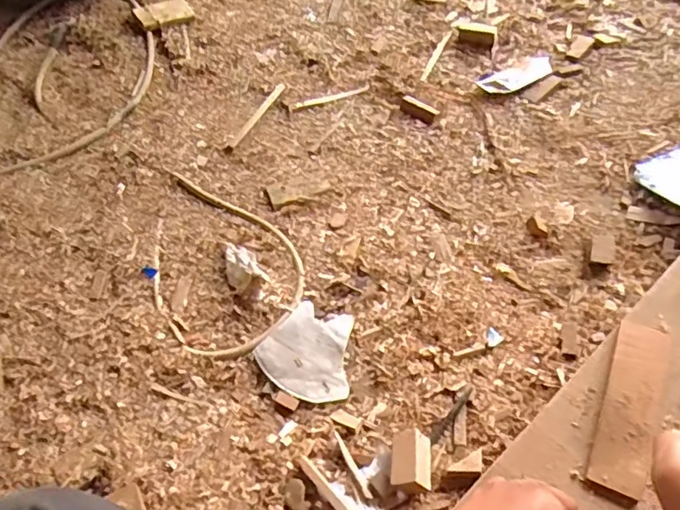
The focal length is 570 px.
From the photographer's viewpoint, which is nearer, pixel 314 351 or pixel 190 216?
pixel 314 351

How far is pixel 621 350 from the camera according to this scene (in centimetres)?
61.0

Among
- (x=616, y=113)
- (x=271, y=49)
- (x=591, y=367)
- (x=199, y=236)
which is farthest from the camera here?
(x=271, y=49)

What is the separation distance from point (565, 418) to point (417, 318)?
20.7cm

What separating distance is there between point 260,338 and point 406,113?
1.493 ft

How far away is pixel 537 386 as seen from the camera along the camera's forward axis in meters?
0.643

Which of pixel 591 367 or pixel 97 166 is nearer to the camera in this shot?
pixel 591 367

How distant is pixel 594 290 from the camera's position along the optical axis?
728mm

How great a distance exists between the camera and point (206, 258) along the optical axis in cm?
79.1

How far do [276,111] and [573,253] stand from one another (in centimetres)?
51.2

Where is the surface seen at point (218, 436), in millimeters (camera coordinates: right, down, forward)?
(-137, 205, 647)

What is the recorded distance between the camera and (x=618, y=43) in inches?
39.46

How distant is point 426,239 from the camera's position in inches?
30.95

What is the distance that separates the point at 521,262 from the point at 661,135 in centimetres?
33.0

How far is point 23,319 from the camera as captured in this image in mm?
729

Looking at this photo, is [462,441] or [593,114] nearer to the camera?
[462,441]

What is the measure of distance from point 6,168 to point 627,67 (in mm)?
1021

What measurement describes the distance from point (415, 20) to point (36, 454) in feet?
3.031

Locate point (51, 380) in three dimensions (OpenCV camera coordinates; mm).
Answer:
(-348, 151, 691)

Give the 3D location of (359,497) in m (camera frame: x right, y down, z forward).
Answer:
(0.021, 0.256, 0.602)

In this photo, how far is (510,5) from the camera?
109.2 cm

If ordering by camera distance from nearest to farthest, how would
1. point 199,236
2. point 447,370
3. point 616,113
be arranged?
1. point 447,370
2. point 199,236
3. point 616,113

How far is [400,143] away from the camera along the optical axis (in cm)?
89.8
